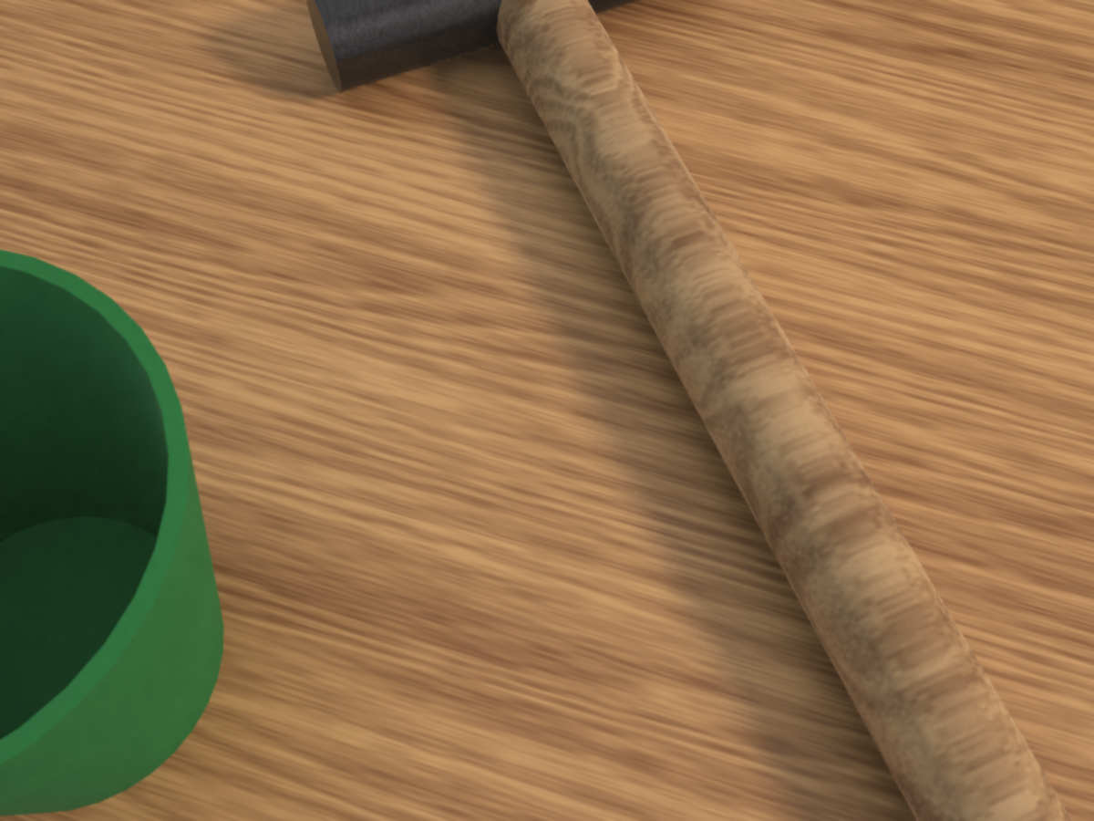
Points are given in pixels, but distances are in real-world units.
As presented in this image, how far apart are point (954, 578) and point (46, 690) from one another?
0.191m

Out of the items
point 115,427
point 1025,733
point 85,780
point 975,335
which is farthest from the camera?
point 975,335

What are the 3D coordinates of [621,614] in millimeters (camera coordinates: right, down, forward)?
(16, 43, 251)

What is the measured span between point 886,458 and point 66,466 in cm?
17.7

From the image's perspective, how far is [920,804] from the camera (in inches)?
8.63

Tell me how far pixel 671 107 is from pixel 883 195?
0.197 feet

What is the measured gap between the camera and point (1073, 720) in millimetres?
242

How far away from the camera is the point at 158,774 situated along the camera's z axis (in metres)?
0.235

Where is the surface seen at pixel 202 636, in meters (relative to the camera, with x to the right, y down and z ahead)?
(-0.062, 0.040, 0.212)

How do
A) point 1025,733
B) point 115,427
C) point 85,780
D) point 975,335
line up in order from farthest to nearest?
point 975,335 > point 1025,733 > point 115,427 > point 85,780

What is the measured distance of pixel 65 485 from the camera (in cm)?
24.5

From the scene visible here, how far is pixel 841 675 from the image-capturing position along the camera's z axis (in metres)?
0.233

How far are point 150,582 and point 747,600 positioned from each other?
132mm

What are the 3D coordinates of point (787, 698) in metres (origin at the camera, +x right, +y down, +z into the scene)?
(0.049, 0.059, 0.243)

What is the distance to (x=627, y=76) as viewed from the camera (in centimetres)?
28.9

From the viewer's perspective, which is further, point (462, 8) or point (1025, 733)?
point (462, 8)

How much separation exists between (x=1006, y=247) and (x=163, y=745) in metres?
0.225

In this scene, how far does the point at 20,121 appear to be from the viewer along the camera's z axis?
30.8 centimetres

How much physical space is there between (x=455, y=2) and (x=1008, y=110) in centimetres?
14.9

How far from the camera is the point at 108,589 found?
0.248 m

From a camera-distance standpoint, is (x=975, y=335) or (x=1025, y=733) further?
(x=975, y=335)

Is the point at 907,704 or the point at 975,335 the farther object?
the point at 975,335

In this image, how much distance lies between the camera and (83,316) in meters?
0.192
